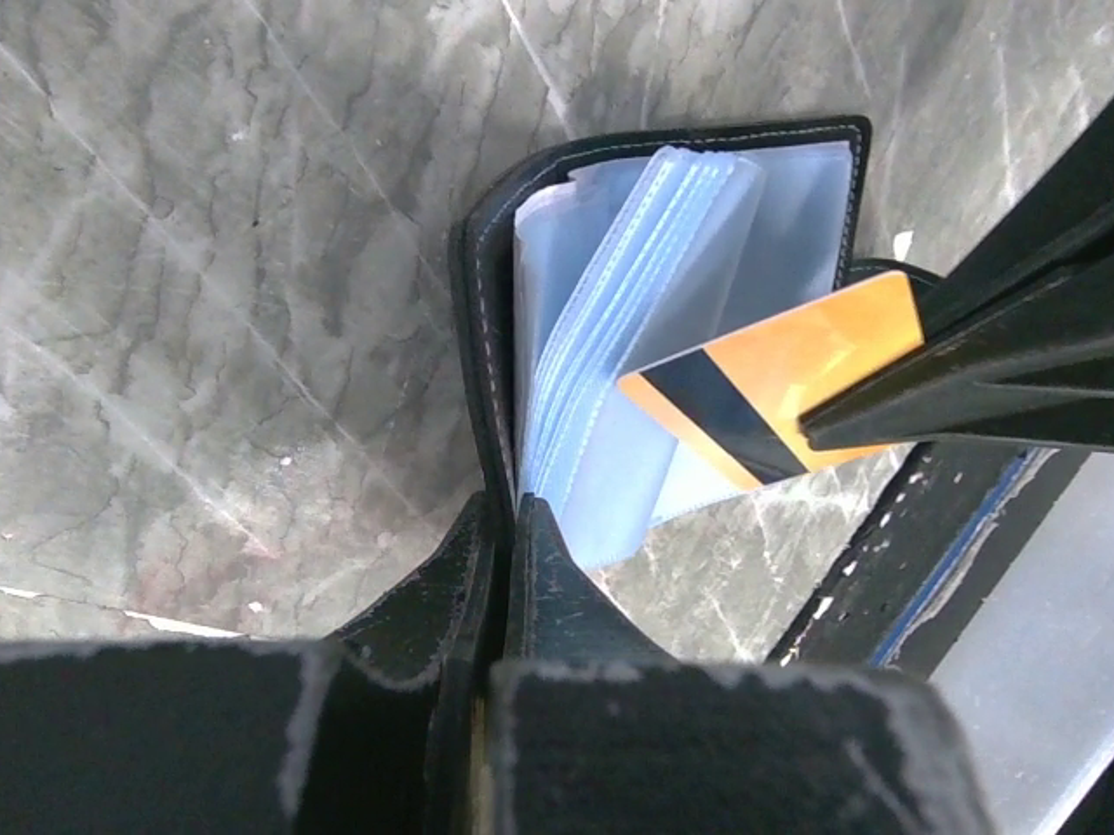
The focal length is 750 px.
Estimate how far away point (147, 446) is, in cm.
14.2
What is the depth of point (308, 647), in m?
0.036
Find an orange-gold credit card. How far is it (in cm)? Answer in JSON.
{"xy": [730, 392], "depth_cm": 15.2}
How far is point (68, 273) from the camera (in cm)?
12.4
